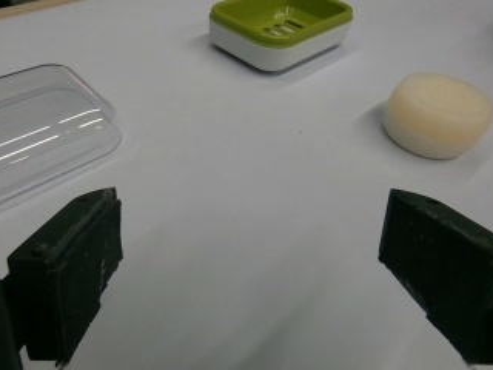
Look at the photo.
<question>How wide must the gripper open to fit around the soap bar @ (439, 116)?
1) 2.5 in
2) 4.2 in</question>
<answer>1</answer>
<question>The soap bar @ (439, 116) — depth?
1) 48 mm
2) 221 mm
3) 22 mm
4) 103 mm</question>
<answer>2</answer>
